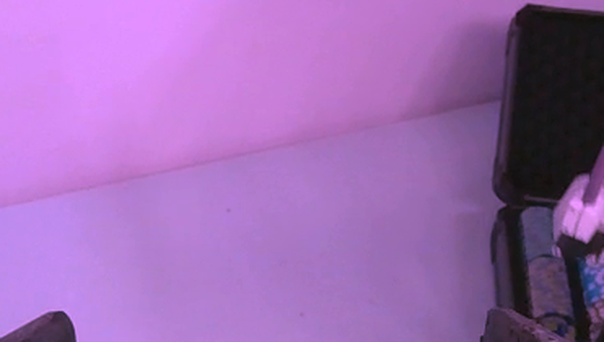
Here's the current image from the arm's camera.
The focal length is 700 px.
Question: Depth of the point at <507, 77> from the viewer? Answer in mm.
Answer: 747 mm

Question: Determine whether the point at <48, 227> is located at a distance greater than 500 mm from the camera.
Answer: yes

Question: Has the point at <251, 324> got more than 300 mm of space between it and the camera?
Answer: yes

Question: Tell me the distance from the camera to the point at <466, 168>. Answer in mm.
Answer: 837 mm

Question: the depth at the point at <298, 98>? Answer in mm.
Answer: 827 mm

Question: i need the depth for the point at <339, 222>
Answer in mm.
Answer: 759 mm

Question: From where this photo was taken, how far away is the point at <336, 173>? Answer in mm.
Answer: 818 mm

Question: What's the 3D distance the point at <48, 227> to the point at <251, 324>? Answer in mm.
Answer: 252 mm

